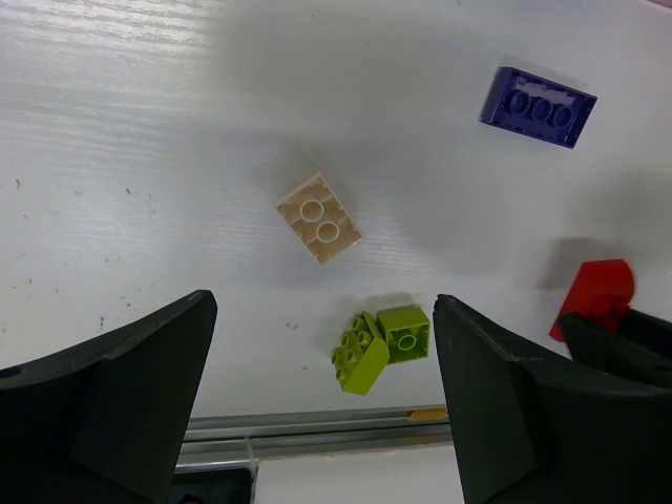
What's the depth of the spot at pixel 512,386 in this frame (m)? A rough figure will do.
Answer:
0.08 meters
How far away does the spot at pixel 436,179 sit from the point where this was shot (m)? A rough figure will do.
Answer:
0.25 meters
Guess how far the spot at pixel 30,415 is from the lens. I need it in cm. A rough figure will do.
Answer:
6 centimeters
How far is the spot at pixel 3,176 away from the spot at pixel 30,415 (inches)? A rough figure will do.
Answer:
8 inches
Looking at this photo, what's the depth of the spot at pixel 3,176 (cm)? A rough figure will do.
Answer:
20 centimeters
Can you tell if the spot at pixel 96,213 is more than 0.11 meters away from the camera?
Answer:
Yes
